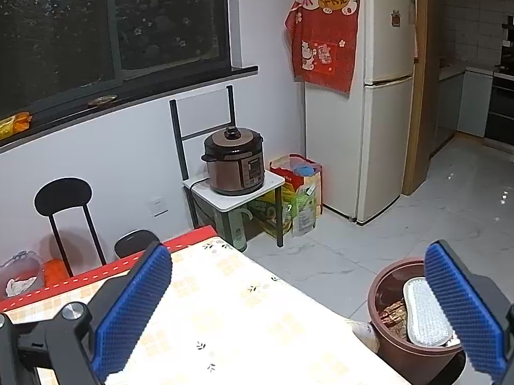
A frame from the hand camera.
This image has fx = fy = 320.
[request] Point to a black chair, then give the depth in cm. If something is missing from the image, reply "null".
[reply] (63, 196), 90.0 centimeters
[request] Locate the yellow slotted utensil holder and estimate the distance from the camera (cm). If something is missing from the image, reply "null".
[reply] null
[request] Point to the white fridge, then give the depth in cm. If something is missing from the image, reply "null".
[reply] (359, 94), 157.8 centimeters
[request] Can you see the rice cooker? (yes/no)
[reply] yes
[request] At which pixel can you see the yellow checked cloth, and how far away, in cm? If something is missing from the image, reply "null".
[reply] (248, 362), 42.1 centimeters
